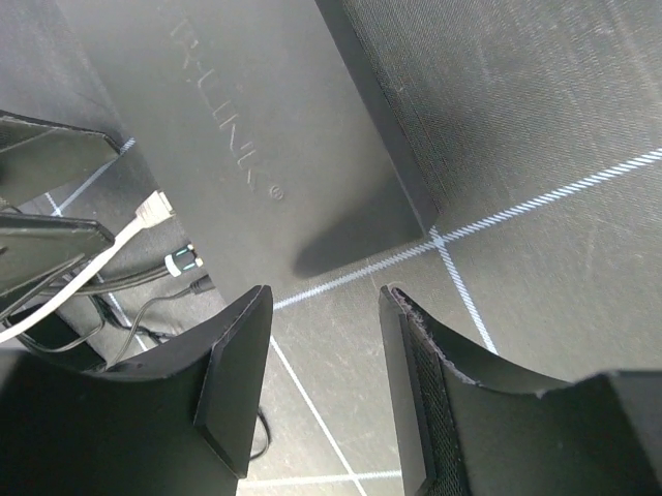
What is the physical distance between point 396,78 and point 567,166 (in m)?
0.065

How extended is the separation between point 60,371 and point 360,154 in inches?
4.30

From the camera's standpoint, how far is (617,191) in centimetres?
12.9

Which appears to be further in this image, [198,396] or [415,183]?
[415,183]

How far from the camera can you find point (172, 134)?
0.163m

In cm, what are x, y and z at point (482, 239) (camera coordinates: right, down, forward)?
(5.6, -0.3, 15.2)

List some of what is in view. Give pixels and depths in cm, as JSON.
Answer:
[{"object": "box", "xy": [260, 155], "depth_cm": 14.9}]

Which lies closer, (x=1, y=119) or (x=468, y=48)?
(x=468, y=48)

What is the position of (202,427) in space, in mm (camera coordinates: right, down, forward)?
(-23, 32, 72)

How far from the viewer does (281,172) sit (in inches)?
5.83

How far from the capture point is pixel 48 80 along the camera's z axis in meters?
0.216

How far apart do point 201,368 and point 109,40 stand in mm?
150

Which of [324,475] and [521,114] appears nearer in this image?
[521,114]

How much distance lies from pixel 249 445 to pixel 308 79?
0.372ft

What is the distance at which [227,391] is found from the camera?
8.8 centimetres

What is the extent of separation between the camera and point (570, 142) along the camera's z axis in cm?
13.0

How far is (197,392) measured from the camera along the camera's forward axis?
0.069m

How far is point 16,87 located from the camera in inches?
8.99
